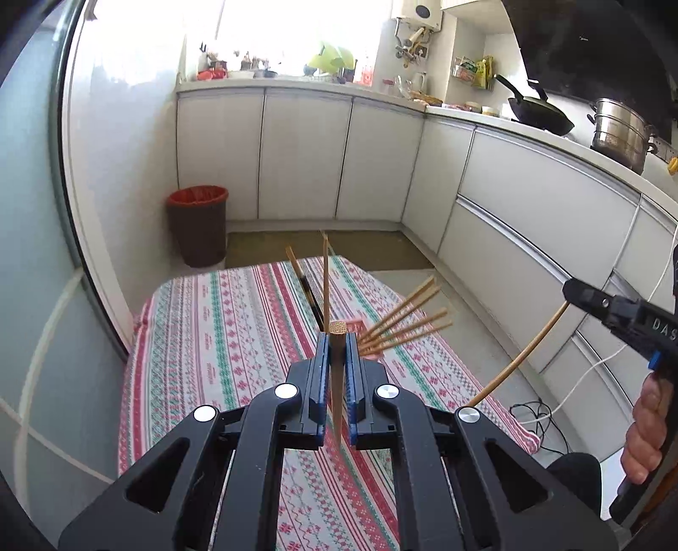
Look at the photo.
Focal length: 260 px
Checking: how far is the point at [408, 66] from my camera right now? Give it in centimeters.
134.5 centimeters
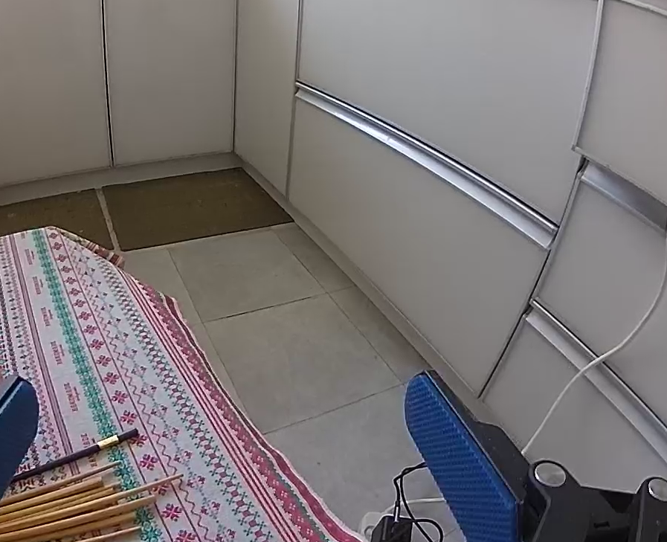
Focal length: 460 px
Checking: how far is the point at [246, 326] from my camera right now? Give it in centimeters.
92.3 centimeters
